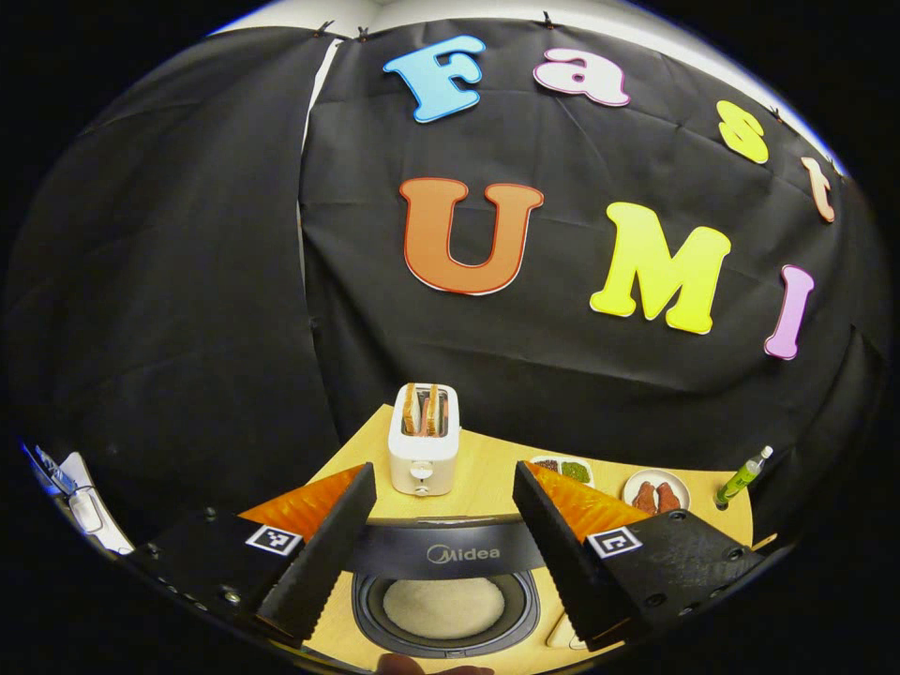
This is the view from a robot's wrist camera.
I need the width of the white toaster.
approx. 11.3 centimeters
